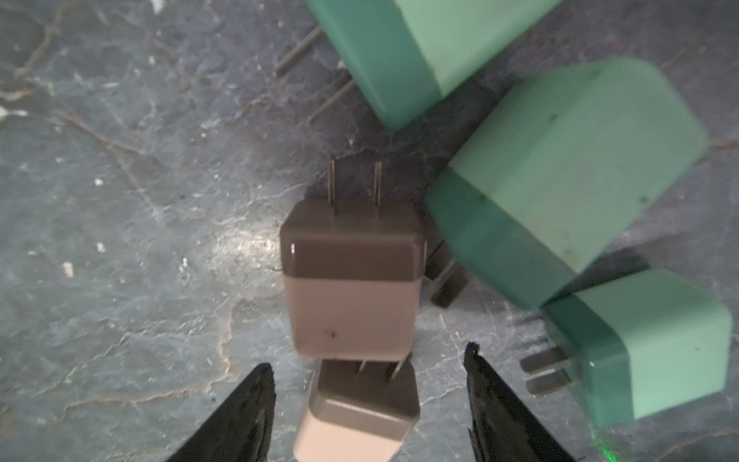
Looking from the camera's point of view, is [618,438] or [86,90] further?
[618,438]

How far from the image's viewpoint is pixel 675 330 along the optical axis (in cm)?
8.6

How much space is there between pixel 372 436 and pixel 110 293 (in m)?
0.12

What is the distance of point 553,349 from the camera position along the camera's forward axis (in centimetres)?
10.7

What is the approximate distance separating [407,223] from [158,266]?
100mm

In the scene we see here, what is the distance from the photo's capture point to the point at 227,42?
7.8 cm

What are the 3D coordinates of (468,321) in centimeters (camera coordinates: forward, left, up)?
(11.8, -4.2, -3.6)

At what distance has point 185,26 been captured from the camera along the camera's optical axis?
0.251 feet

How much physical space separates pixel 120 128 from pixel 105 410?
14.2 cm

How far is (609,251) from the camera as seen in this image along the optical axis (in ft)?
0.34

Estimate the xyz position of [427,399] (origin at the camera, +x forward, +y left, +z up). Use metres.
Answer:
(0.137, -0.029, -0.078)

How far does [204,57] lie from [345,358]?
96mm

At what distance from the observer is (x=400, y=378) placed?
0.363 ft

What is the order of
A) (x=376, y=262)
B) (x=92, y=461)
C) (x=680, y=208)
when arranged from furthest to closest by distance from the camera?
(x=92, y=461)
(x=680, y=208)
(x=376, y=262)

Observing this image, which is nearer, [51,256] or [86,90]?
[86,90]

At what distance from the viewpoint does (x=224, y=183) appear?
0.309ft

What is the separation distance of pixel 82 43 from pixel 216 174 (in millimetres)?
47

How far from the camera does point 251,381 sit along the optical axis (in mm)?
87

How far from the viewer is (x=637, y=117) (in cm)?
4.8

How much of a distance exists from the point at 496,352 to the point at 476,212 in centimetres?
9.3

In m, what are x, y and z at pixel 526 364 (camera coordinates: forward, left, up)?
(0.108, -0.062, -0.049)

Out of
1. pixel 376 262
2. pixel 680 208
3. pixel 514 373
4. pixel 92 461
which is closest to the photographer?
pixel 376 262

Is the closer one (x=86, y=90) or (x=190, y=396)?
(x=86, y=90)
